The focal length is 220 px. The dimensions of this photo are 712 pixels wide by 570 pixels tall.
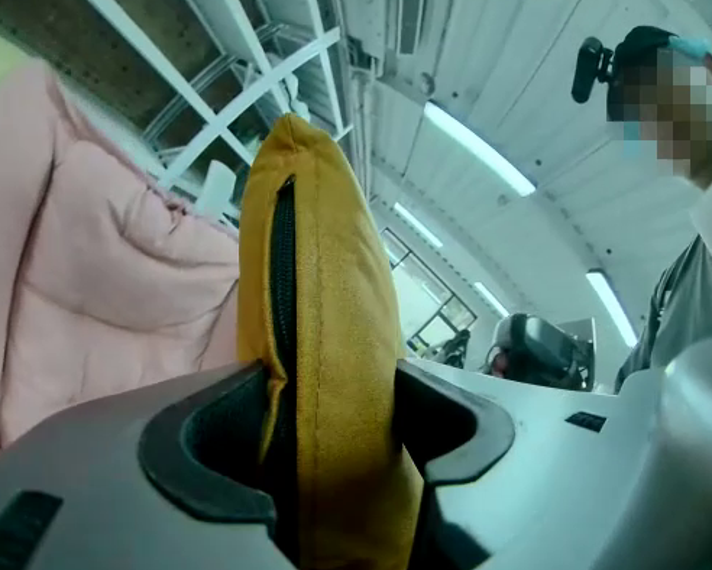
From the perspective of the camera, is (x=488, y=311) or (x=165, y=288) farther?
(x=488, y=311)

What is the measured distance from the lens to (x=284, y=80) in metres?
1.02

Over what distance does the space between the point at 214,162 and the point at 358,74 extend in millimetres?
1977

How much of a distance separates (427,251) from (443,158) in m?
3.07

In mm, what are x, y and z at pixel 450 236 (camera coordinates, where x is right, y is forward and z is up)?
(1747, 3847, 851)

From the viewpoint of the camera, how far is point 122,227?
7.35 inches

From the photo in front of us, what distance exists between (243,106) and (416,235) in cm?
509.2

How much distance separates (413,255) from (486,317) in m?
2.60

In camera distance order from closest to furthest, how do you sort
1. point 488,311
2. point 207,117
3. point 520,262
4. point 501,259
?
1. point 207,117
2. point 520,262
3. point 501,259
4. point 488,311

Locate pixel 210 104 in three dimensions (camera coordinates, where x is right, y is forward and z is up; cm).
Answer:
(-110.4, 112.5, 139.6)

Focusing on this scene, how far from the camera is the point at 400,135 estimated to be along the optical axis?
281.2 centimetres

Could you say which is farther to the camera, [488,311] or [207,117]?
[488,311]

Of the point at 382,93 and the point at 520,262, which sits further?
the point at 520,262

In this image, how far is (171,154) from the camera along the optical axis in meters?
0.88

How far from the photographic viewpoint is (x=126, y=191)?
0.18 meters

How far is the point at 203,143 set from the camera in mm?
911

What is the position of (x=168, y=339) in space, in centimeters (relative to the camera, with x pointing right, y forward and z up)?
(-33.3, 31.1, -11.0)

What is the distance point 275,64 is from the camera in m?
0.97

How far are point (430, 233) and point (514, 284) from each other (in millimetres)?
1877

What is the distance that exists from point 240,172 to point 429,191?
3097 mm

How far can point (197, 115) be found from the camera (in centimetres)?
110.3

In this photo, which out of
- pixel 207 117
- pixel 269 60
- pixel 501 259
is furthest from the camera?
pixel 501 259

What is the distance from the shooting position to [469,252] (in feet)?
12.58
